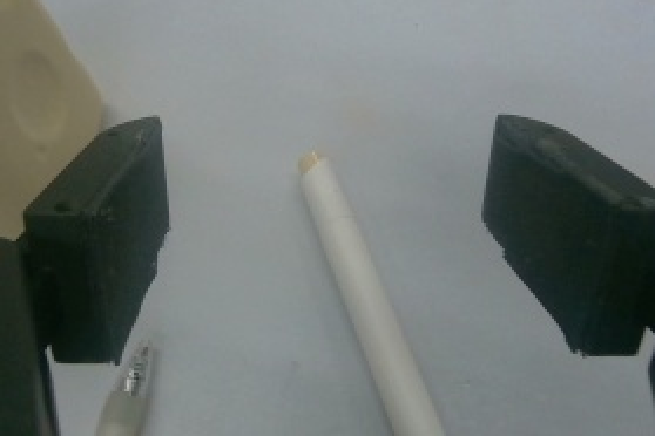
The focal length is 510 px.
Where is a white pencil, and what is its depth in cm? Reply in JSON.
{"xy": [393, 366], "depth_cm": 14.7}
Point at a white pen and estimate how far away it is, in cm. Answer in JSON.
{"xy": [120, 409], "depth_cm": 15.3}
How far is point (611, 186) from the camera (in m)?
0.073
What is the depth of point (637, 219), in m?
0.069
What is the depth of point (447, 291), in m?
0.159
